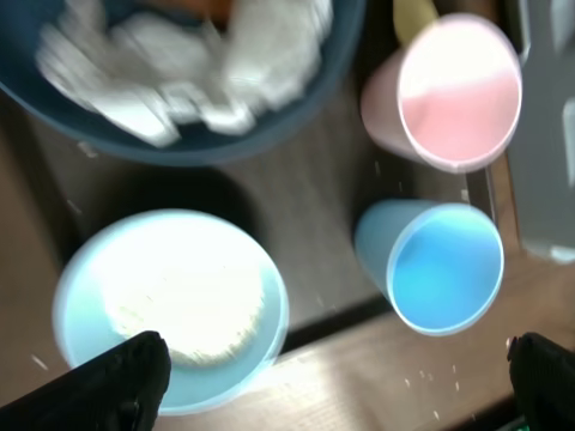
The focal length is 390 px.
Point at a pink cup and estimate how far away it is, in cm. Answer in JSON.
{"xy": [443, 90], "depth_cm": 25.6}
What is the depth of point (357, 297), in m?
0.302
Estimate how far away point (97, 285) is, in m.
0.216
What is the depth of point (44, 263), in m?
0.234
